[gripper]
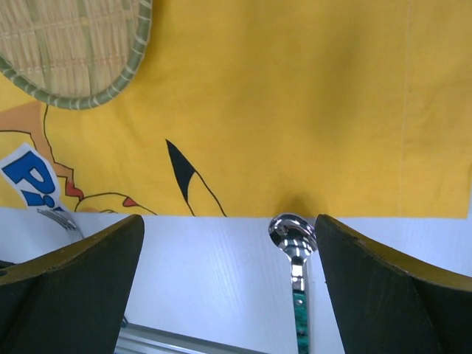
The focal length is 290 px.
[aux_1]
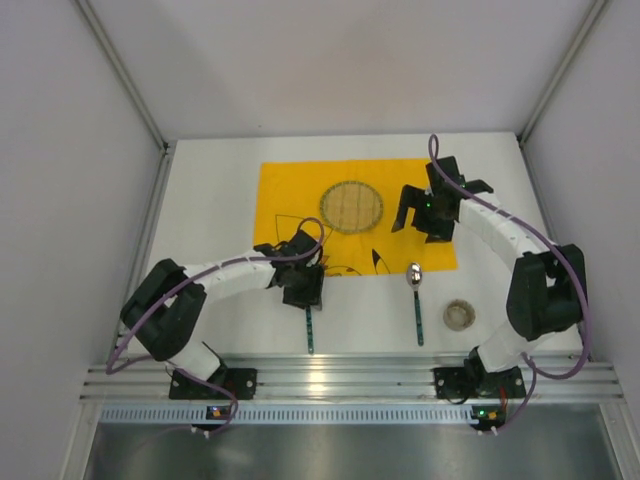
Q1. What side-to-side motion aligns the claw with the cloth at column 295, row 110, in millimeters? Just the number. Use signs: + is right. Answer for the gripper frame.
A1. 45

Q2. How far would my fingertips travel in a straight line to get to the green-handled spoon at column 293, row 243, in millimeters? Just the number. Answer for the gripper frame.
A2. 103

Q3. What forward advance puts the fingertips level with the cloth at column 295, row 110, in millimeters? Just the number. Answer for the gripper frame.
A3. 84

